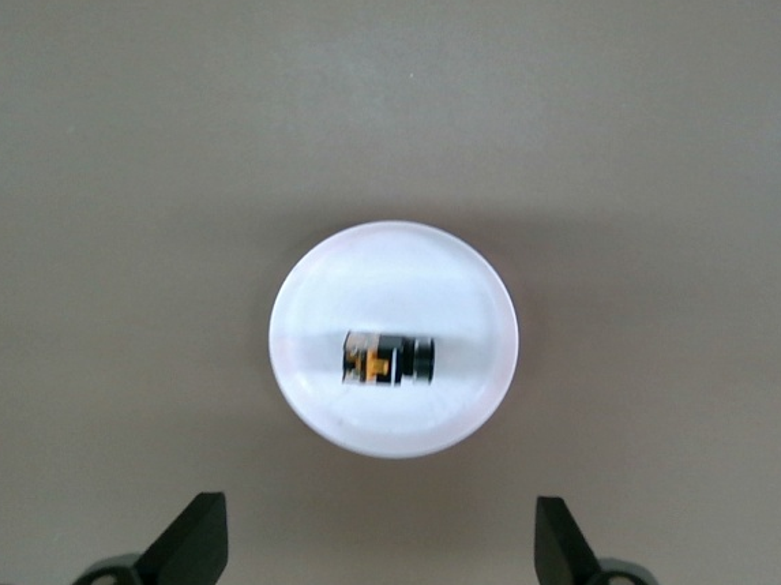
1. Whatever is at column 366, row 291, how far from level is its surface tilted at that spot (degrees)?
roughly 2 deg
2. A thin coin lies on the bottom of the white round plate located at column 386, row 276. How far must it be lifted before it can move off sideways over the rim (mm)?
roughly 15 mm
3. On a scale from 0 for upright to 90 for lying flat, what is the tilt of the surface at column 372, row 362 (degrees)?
roughly 83 deg
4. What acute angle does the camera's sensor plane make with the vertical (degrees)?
roughly 77 deg
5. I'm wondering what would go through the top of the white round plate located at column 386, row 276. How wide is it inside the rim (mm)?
roughly 172 mm
